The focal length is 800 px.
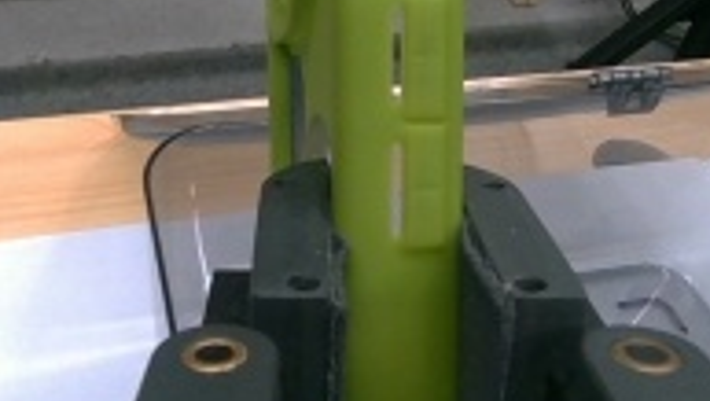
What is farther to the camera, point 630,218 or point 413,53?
point 630,218

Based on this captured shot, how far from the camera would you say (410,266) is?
0.301 feet

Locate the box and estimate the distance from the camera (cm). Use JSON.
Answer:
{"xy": [704, 277], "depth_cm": 35.2}

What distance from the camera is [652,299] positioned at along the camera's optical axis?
33.9cm

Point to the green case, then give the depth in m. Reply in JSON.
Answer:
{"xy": [388, 163], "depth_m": 0.090}

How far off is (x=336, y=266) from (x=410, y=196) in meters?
0.012

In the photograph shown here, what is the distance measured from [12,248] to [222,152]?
0.126m

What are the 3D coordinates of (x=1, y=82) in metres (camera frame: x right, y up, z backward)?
(-0.614, 0.205, -1.342)

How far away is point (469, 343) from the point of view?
8.9cm

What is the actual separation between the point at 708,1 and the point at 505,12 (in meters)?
0.448

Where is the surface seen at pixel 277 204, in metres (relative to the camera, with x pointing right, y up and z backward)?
(-0.010, 0.000, -0.097)

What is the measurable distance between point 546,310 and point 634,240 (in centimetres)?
30.1

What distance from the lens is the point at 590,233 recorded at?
344 mm

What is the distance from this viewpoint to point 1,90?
1.328m

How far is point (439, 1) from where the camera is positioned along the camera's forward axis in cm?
8.7

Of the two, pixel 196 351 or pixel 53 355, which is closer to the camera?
pixel 196 351

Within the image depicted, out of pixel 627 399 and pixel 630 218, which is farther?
pixel 630 218

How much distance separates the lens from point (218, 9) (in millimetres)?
1584

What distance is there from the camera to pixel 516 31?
173.9 centimetres
